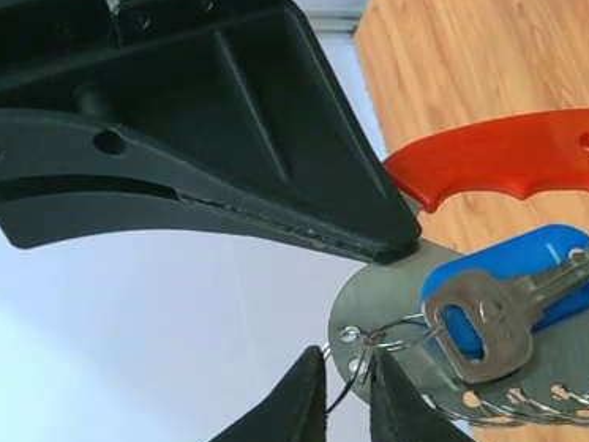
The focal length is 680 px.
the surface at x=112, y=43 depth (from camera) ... 7.7 inches
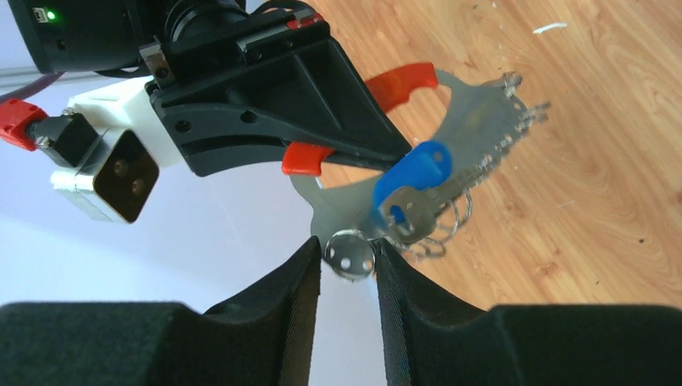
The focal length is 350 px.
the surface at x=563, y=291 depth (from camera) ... 17.3 inches
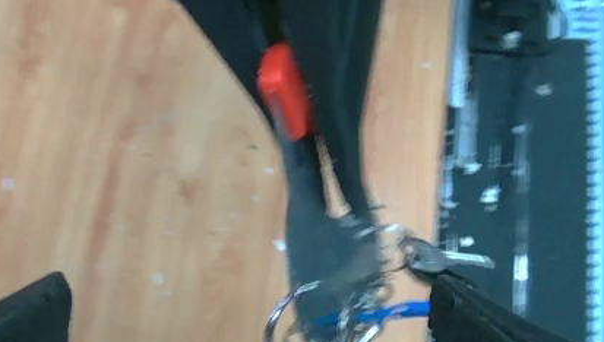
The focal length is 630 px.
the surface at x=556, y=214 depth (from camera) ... 20.3 inches
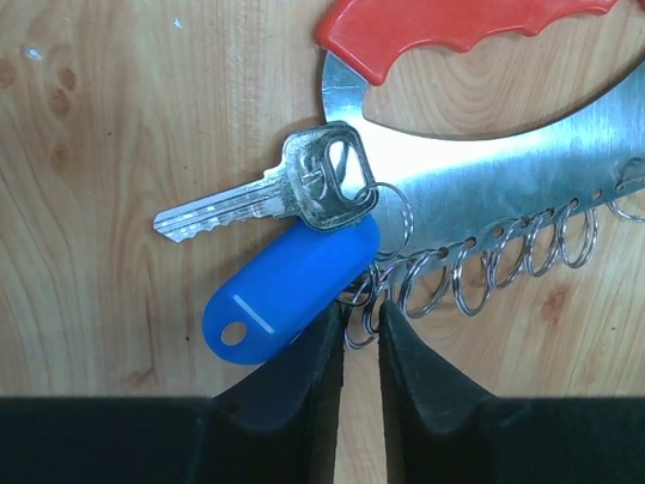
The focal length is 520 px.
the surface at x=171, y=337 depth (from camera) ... 5.4 inches
